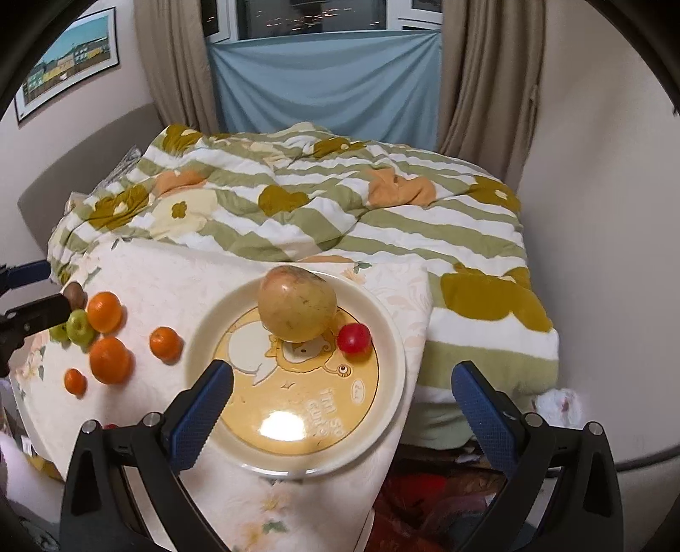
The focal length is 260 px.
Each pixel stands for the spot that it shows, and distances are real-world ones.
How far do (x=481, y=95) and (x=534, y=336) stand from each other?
105.1 centimetres

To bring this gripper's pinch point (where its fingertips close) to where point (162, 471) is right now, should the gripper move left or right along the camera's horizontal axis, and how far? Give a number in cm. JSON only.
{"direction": "left", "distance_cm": 4.6}

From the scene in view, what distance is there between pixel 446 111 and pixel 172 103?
60.93 inches

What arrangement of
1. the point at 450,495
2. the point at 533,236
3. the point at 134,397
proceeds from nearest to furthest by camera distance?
the point at 134,397
the point at 450,495
the point at 533,236

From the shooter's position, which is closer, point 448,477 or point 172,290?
point 172,290

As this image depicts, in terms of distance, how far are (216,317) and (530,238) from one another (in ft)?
3.467

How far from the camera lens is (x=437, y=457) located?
0.592m

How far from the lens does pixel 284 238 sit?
550mm

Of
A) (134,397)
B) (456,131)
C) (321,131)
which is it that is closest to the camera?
(134,397)

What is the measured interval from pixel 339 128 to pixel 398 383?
1.438 m

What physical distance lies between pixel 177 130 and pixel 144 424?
135.4 centimetres

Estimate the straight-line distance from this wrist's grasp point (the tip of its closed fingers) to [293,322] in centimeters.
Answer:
8.4

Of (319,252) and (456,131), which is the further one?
(456,131)

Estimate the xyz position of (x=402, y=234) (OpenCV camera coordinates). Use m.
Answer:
(0.157, -0.143, 0.647)

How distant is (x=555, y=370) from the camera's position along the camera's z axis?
30.8 centimetres

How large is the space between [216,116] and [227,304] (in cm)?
160.4

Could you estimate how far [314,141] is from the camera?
3.239 ft

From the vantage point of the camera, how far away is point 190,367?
0.204m

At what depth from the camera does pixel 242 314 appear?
264 mm

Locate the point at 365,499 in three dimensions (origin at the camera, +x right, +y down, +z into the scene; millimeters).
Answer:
(19, 160, 152)

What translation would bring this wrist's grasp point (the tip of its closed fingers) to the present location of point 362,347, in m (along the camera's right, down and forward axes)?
(0.018, 0.012, 0.091)

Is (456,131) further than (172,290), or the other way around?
(456,131)

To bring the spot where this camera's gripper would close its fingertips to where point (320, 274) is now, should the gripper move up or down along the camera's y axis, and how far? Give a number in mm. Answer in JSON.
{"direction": "up", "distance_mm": 52}

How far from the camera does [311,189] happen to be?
77.5 cm

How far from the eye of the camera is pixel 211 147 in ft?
2.706

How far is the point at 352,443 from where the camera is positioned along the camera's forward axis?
17.2 cm

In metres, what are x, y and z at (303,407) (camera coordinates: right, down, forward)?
(-0.032, 0.101, 0.208)
